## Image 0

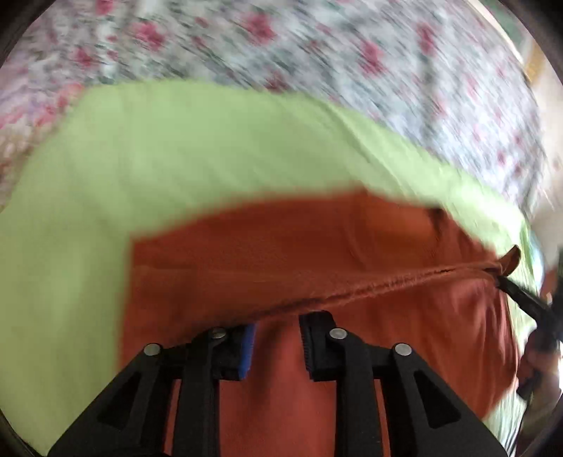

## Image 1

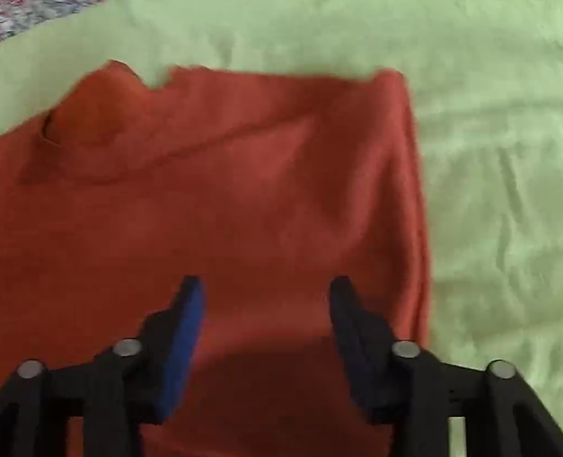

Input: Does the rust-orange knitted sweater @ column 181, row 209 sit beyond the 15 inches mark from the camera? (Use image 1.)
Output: Nope
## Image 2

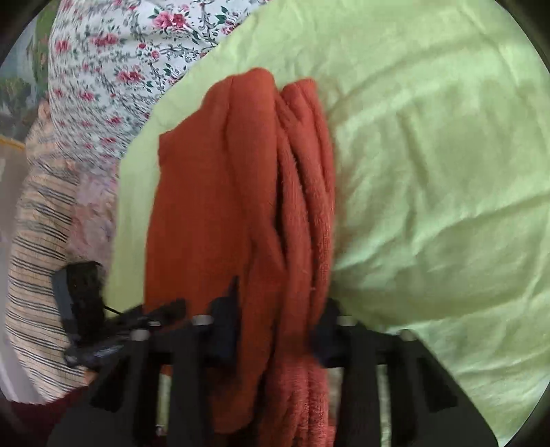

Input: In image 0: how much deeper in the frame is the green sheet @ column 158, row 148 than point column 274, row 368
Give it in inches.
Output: 1.8 inches behind.
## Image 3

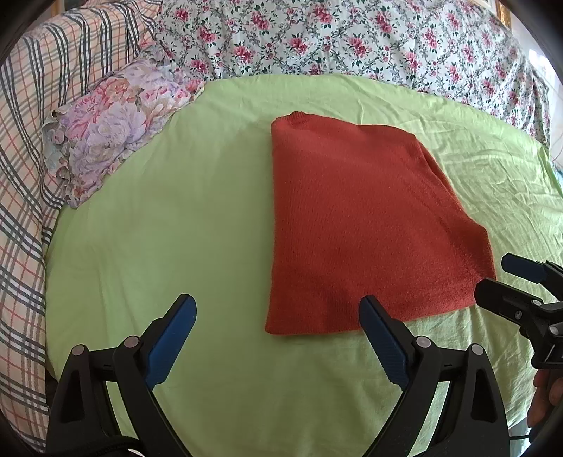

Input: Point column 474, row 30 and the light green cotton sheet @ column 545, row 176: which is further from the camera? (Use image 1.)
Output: It's point column 474, row 30.
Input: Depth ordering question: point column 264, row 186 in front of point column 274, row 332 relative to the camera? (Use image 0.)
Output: Nope
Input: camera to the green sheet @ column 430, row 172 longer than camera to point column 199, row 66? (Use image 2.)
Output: Nope
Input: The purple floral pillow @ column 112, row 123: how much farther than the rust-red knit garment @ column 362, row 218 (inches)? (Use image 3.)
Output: About 5.4 inches.
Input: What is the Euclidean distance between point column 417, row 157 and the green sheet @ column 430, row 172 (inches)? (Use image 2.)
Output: 0.4 inches or so.
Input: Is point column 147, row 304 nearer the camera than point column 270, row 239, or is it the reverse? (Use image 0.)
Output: Point column 147, row 304 is closest.
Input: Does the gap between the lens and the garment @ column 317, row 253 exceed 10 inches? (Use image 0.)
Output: Nope
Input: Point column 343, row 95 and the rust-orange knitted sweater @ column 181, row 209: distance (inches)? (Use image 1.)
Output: 4.6 inches or so.
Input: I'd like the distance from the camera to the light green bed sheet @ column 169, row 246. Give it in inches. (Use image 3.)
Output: The light green bed sheet @ column 169, row 246 sits about 9.3 inches away.
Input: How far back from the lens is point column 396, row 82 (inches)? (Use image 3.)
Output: Estimated at 15.3 inches.
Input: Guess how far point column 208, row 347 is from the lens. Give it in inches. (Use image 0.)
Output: It's about 2.8 inches away.
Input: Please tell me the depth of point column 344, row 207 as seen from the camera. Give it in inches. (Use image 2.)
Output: Close to 4.3 inches.
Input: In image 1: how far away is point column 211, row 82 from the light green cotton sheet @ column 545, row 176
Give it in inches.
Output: Straight line: 9.1 inches.
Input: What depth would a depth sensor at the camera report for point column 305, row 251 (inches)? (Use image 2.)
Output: It's 3.6 inches away.
